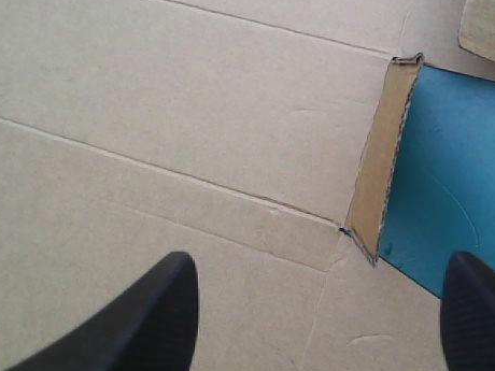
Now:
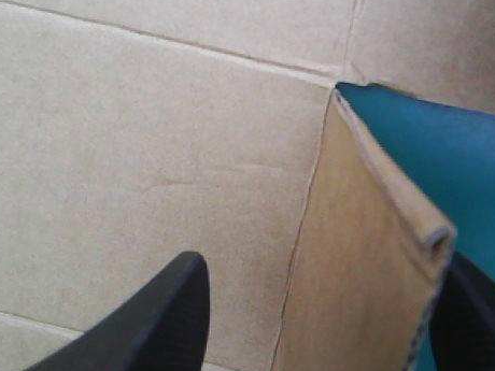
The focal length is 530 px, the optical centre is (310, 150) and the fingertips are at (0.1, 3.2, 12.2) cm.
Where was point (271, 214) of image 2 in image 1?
[353, 127]
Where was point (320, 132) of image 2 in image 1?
[382, 83]
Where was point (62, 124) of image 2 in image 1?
[250, 76]
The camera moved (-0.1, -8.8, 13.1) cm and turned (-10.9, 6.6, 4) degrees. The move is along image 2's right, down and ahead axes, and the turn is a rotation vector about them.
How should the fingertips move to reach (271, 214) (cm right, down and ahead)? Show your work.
Same point in image 1: (353, 127)
Lens distortion: small
With the camera's turn undone = (353, 127) rotated by (10.9, -6.6, -4) degrees = (287, 23)
Disparity in y = 23 - 214 = -191 px
Pixels from centre = 23 - 150 = -127 px
Depth = (focal length × move down - pixels from centre × move ahead) / disparity = (530 × (-8.8) - (-127) × 13.1) / (-191) = (-4664 - (-1663.7)) / (-191) = -3000.3 / (-191) = 15.7 cm
Right of the camera = (x - centre x) × depth / focal length = (271 - 310) × 15.7 / 530 = -1.2 cm
Down from the camera = (y - centre y) × depth / focal length = (214 - 150) × 15.7 / 530 = 1.9 cm
Offset = (right, down, depth) - fingertips = (-1.2, 1.9, 15.7) - (0.1, 3.2, 12.2) = (-1.3, -1.3, 3.5) cm
Would the fingertips close on that exact spot? no
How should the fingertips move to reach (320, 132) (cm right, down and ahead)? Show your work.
Same point in image 1: (382, 83)
Lens distortion: small
With the camera's turn undone = (382, 83) rotated by (10.9, -6.6, -4) degrees = (314, -25)
Disparity in y = -25 - 132 = -157 px
Pixels from centre = -25 - 150 = -175 px
Depth = (focal length × move down - pixels from centre × move ahead) / disparity = (530 × (-8.8) - (-175) × 13.1) / (-157) = (-4664 - (-2292.5)) / (-157) = -2371.5 / (-157) = 15.1 cm
Right of the camera = (x - centre x) × depth / focal length = (320 - 310) × 15.1 / 530 = 0.3 cm
Down from the camera = (y - centre y) × depth / focal length = (132 - 150) × 15.1 / 530 = -0.5 cm
Offset = (right, down, depth) - fingertips = (0.3, -0.5, 15.1) - (0.1, 3.2, 12.2) = (0.2, -3.7, 2.9) cm
Would the fingertips close on that exact spot? no
